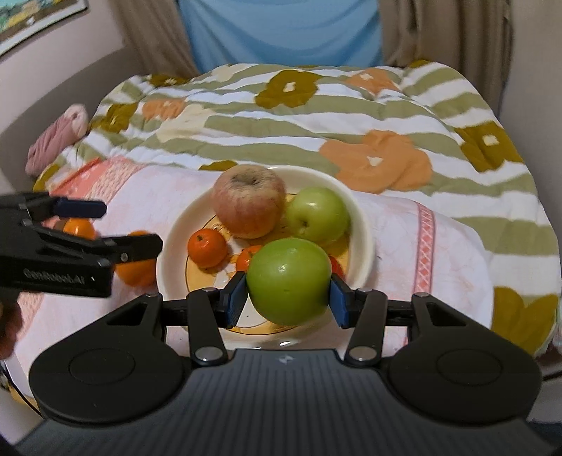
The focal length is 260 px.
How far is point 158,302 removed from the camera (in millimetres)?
84

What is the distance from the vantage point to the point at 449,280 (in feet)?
0.65

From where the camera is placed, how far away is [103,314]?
9.13 inches

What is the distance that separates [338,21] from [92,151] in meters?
1.32

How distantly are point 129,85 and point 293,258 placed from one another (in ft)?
4.94

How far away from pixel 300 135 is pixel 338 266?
569 mm

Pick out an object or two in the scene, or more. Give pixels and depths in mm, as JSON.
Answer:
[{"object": "cream plate", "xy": [176, 239], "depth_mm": 255}, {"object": "big reddish apple", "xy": [249, 200], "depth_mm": 220}, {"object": "large green apple", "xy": [290, 279], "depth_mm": 121}, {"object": "small green apple", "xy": [318, 214], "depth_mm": 215}]

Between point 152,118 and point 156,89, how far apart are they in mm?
354

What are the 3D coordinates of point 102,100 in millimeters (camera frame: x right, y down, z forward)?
(-1004, -634, 1080)

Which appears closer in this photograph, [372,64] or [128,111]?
[128,111]

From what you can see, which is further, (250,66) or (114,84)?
(114,84)

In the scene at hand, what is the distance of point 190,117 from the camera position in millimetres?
924

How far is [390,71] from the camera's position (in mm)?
947

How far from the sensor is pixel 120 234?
0.31 metres

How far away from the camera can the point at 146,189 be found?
0.37 m

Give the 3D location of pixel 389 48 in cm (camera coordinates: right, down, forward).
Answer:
(47.8, -76.8, 94.9)

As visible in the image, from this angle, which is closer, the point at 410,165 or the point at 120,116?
the point at 410,165

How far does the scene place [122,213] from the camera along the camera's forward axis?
1.126 ft
